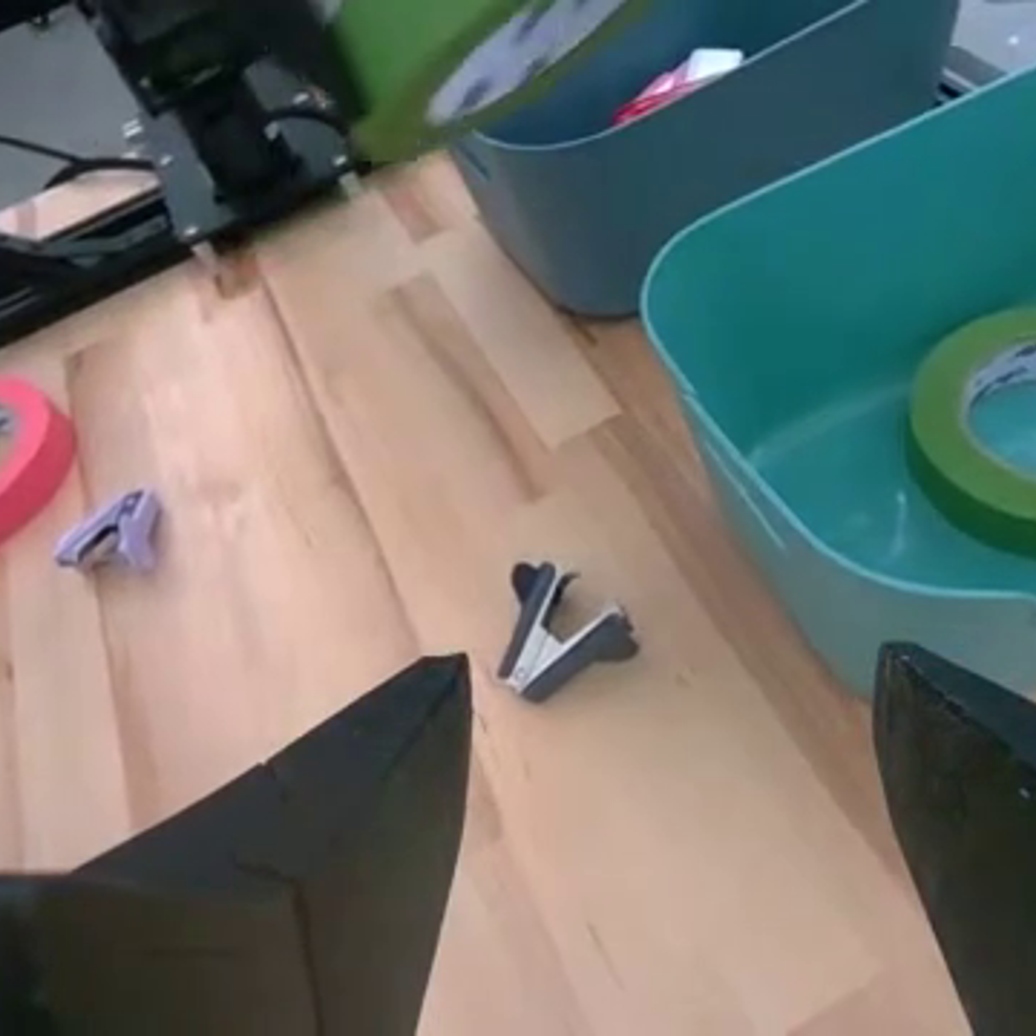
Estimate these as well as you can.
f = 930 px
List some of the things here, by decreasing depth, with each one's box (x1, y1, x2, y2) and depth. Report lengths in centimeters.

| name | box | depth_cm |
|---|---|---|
| red and white packet | [613, 49, 745, 127] | 55.4 |
| purple staple remover | [55, 489, 161, 570] | 45.9 |
| teal plastic bin | [452, 0, 958, 317] | 42.6 |

